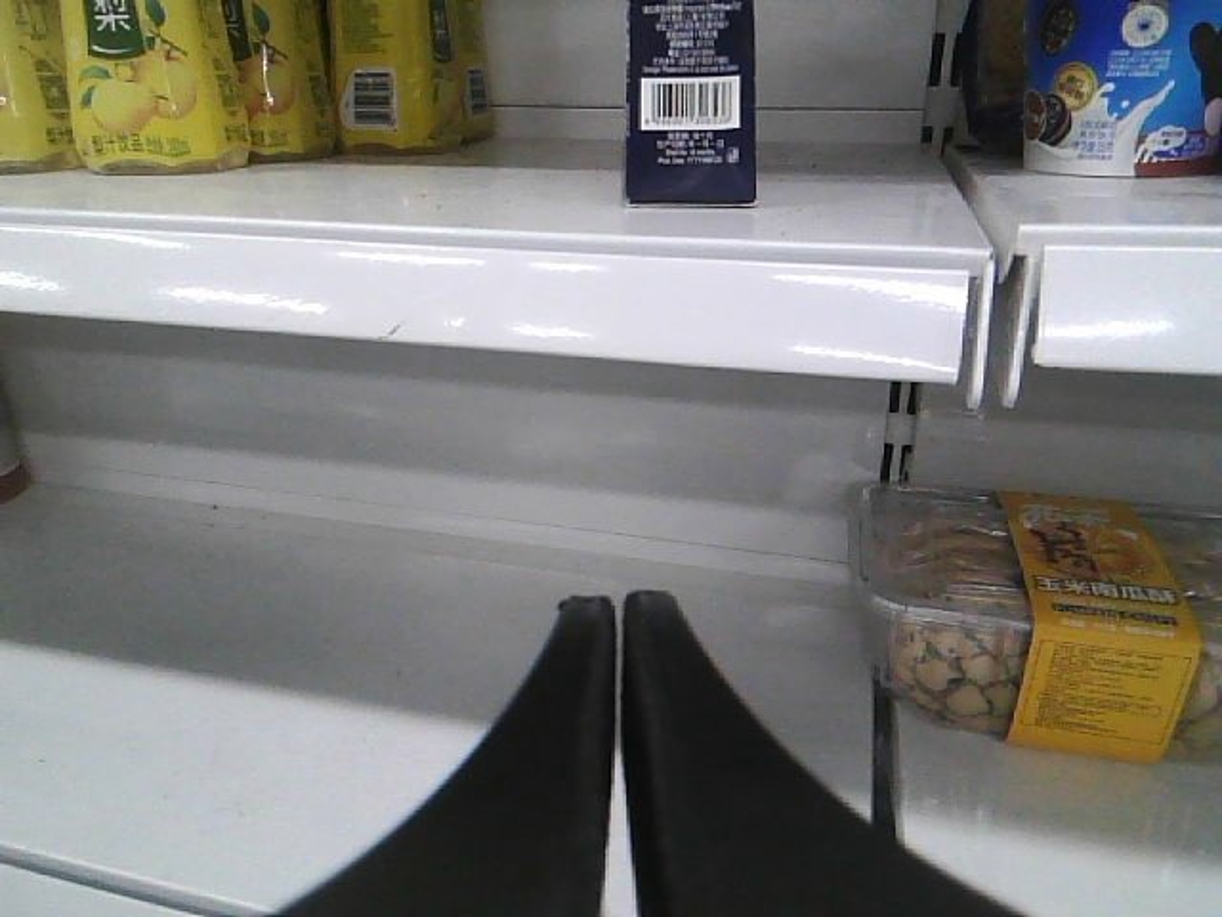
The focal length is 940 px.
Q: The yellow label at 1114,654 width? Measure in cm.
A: 7.2 cm
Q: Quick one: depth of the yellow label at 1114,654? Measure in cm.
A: 44.1 cm
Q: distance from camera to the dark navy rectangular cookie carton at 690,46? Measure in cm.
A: 28.3 cm
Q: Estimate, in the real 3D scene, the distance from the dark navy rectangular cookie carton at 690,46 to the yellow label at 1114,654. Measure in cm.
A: 34.4 cm
